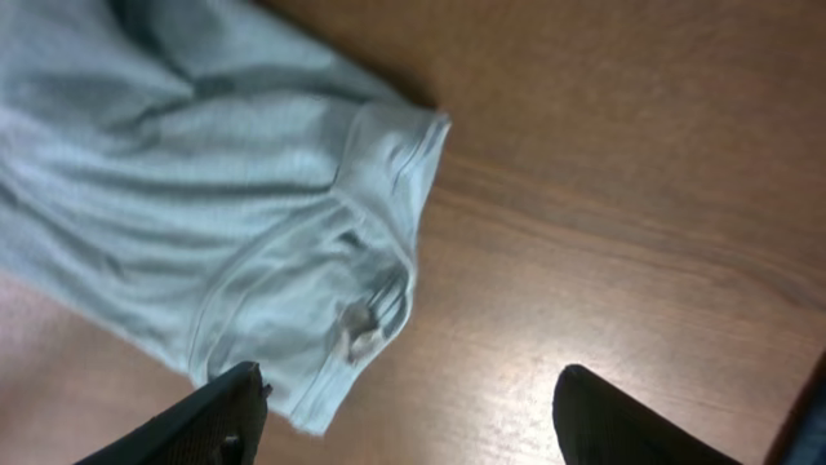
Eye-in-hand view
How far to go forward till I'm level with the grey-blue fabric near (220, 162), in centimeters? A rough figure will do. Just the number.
14
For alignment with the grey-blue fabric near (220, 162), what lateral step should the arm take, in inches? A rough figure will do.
4 to the left
